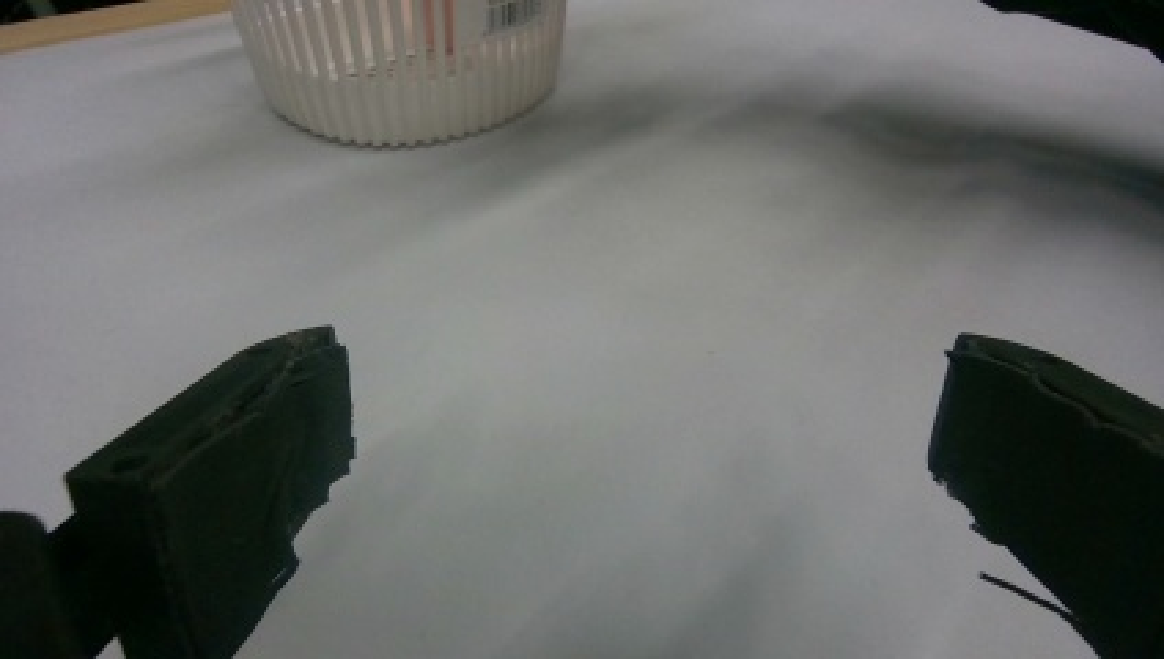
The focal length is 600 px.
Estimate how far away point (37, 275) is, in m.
0.194
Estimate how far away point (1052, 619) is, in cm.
14.8
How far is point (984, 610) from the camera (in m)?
0.148
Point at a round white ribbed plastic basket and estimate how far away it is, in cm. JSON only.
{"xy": [382, 72], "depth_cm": 23.5}
